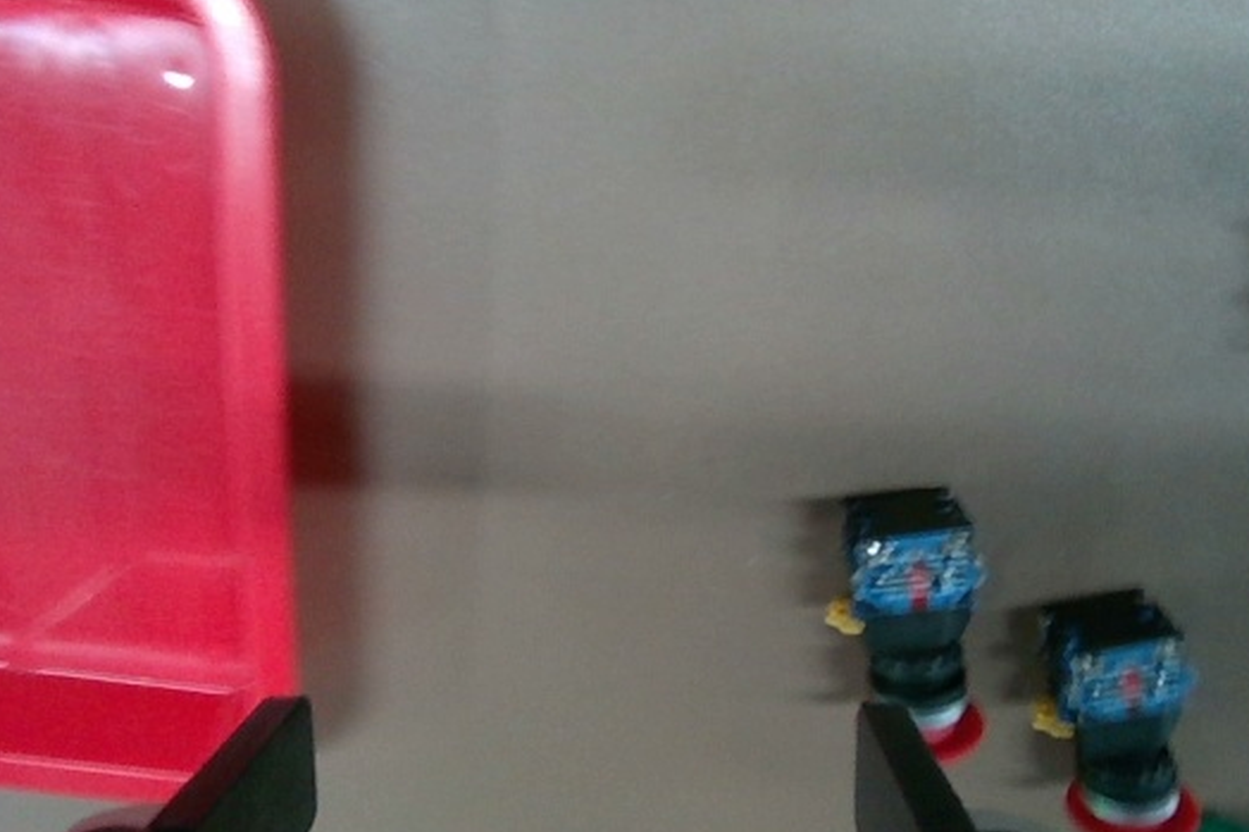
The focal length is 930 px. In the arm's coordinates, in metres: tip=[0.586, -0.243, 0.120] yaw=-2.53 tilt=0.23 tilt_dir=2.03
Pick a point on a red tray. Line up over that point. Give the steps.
Red tray: at (82, 582)
Where the gripper would land: (623, 484)
Error right in the picture: about -0.178 m
Error up in the picture: about -0.035 m
Picture right, in the arm's axes = (cos(yaw), sin(yaw)) = (cos(-2.53), sin(-2.53)) = (-0.819, -0.574)
Picture up, in the arm's axes = (-sin(yaw), cos(yaw)) = (0.574, -0.819)
Move = error right * picture right + error up * picture up = -0.178 * (-0.819, -0.574) + (-0.035) * (0.574, -0.819) = (0.126, 0.131) m
Target = tip + move = (0.586, -0.243) + (0.126, 0.131) = (0.712, -0.112) m
Length of the move = sqrt(0.126^2 + 0.131^2) = 0.182 m
Already lined up (within 0.02 m)? 0.182 >= 0.02, so no
